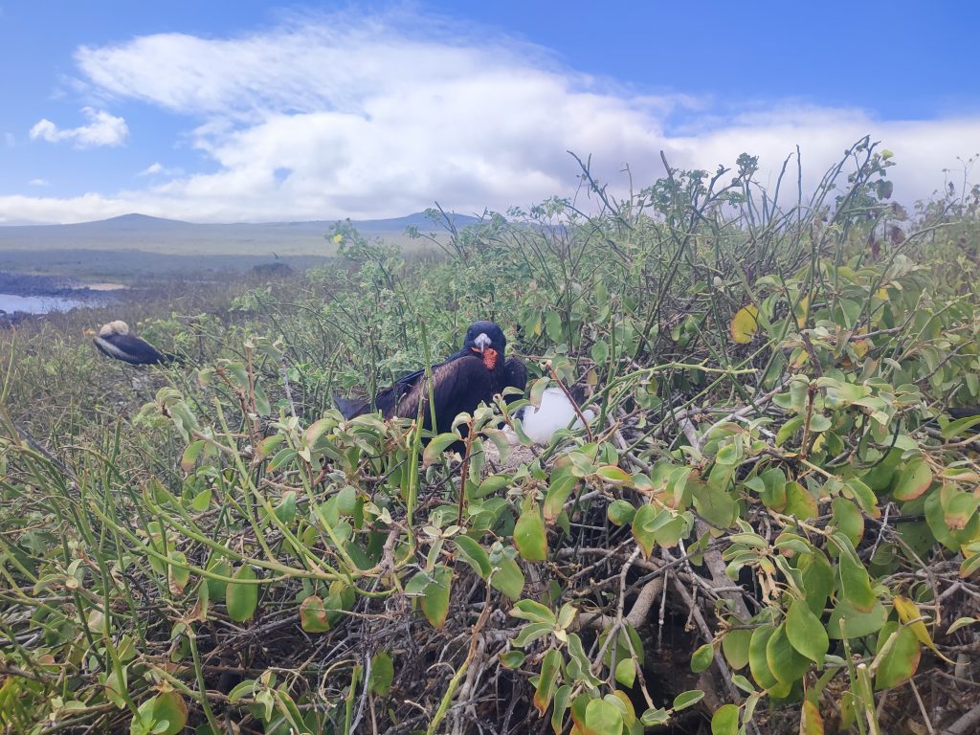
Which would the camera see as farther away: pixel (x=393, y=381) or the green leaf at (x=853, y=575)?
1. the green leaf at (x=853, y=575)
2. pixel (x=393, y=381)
2. pixel (x=393, y=381)
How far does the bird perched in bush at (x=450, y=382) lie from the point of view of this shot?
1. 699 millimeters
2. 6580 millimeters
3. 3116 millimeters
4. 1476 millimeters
4. 1476 millimeters
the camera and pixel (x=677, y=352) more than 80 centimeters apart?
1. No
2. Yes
2. Yes
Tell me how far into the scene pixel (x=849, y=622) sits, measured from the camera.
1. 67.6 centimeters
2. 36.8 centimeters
1. 67.6 centimeters
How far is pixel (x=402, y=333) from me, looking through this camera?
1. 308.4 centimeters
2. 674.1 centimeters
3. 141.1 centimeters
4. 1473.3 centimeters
3. 141.1 centimeters
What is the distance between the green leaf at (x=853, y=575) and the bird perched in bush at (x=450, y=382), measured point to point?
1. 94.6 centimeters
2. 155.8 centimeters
1. 94.6 centimeters
